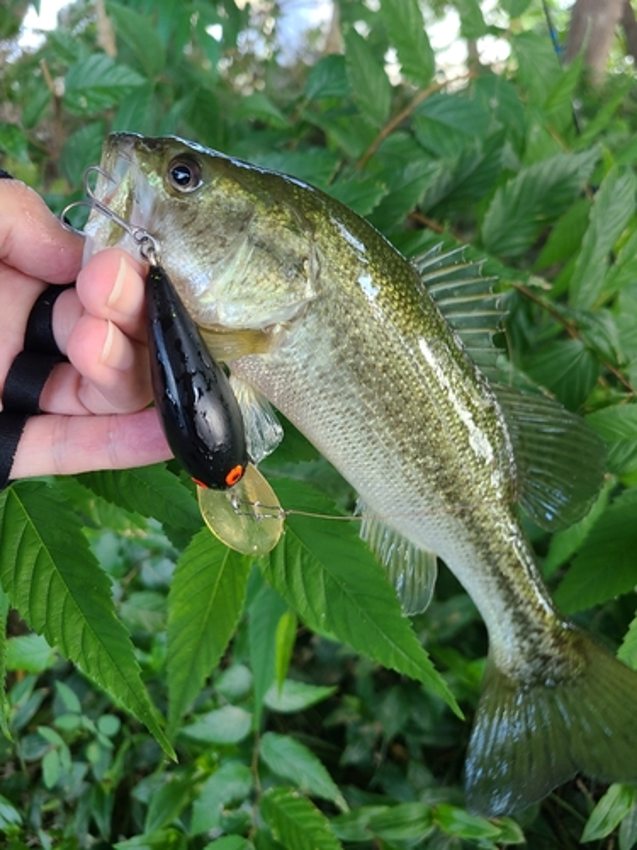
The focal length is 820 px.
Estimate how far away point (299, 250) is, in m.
0.225
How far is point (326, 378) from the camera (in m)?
0.235
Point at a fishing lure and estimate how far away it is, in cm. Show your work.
Pixel: (197, 408)
Opposite edges: (95, 167), (259, 551)
Apparent size = √((259 - 95)² + (551 - 167)²) = 418 px
Actual size ≈ 10.3 cm
Depth = focal length × actual size / apparent size = 820 × 10.3 / 418 = 20.2 cm
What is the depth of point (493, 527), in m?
0.271
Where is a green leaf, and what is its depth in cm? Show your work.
Pixel: (343, 589)
Opposite edges: (276, 485), (454, 709)
Apparent size = √((454 - 276)² + (709 - 485)²) = 286 px
Actual size ≈ 8.6 cm
Depth = focal length × actual size / apparent size = 820 × 8.6 / 286 = 24.7 cm
